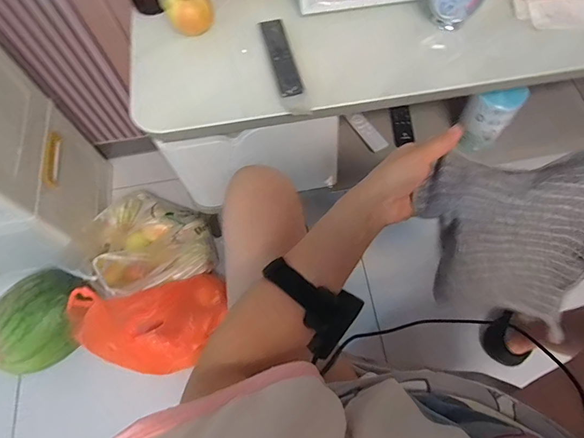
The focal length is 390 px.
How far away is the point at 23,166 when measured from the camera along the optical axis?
75.6 centimetres

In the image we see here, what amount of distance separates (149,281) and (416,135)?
66.9cm

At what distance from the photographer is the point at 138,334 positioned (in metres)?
0.810

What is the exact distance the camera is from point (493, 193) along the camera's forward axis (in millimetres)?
350

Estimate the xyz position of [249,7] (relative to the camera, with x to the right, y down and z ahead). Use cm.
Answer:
(-8.3, -42.7, 80.6)

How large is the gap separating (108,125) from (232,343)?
0.905m

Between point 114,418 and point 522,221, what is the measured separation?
1005 millimetres

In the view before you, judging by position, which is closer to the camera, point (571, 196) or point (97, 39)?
point (571, 196)

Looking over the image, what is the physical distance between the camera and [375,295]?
0.922 metres

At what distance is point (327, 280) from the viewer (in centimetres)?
34.8

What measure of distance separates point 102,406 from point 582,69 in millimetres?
1217

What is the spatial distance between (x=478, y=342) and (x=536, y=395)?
37.2cm

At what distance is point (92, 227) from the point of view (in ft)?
2.940

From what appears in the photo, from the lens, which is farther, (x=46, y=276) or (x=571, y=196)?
(x=46, y=276)

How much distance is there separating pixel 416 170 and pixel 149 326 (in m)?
0.661

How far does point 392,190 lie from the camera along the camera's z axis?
361 millimetres

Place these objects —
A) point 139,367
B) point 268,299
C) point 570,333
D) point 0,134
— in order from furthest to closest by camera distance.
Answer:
point 139,367 > point 0,134 > point 570,333 > point 268,299

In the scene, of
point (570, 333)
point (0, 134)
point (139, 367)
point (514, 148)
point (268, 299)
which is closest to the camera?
point (268, 299)

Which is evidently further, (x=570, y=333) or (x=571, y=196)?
(x=570, y=333)

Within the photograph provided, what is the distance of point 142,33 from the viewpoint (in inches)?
30.06

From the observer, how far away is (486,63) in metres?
0.843

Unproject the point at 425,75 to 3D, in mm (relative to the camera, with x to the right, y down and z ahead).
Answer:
(309, -329, 881)

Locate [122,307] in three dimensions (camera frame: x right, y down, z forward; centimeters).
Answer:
(-32.5, 17.1, 79.5)
